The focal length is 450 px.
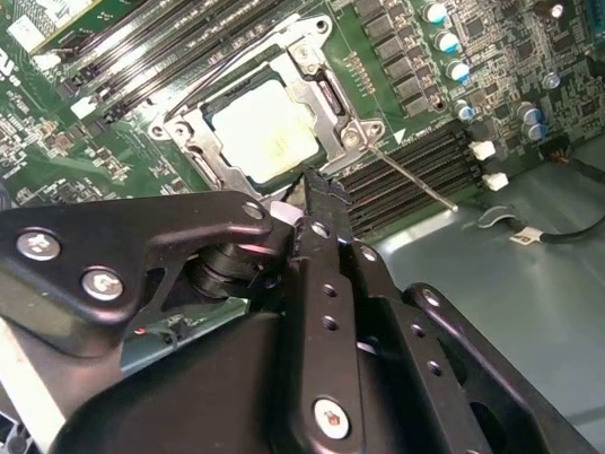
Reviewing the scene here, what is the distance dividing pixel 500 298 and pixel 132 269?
17.0cm

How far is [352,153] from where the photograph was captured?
22.8cm

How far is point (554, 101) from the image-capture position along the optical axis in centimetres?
22.1

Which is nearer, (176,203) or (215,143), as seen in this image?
(176,203)

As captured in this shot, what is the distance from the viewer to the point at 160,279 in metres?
0.09

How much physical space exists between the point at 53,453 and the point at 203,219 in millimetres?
55

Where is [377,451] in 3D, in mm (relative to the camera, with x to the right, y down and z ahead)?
(12, 35, 69)

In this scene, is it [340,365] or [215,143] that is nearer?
[340,365]

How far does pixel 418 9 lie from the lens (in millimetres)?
195

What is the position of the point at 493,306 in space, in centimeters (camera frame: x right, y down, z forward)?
(8.3, 3.4, 19.6)

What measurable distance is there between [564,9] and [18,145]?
0.878ft

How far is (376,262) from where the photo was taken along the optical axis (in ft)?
0.41

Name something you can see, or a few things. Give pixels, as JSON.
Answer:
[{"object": "thin wire lever", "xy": [411, 175]}]

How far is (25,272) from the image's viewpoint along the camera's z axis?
6.3 cm

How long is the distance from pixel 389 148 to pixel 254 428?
0.618 ft

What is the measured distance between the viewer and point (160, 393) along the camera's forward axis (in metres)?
0.06

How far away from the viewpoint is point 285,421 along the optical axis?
0.201 ft

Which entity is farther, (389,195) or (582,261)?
(389,195)
